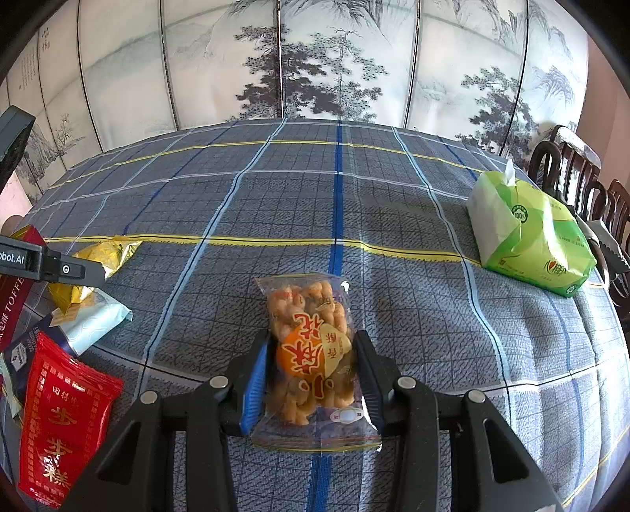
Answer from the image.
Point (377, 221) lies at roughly 0.193 m from the camera.
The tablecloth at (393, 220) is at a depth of 0.195 m.
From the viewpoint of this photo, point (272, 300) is 0.126 m away.
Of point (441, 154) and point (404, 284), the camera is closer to point (404, 284).
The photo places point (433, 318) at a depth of 0.131 m.
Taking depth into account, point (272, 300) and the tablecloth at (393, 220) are 0.128 m apart.
